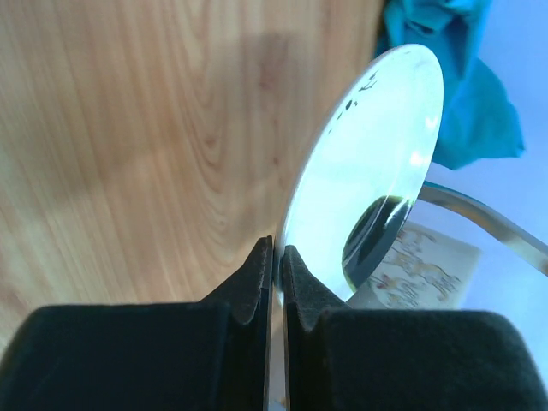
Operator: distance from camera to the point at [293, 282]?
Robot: around 3.8 inches
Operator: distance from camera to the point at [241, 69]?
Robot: around 8.0 inches
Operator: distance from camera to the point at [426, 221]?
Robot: around 20.6 inches
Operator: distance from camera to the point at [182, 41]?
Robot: around 6.5 inches
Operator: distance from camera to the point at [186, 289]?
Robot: around 9.0 inches
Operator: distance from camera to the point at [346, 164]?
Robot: around 7.0 inches
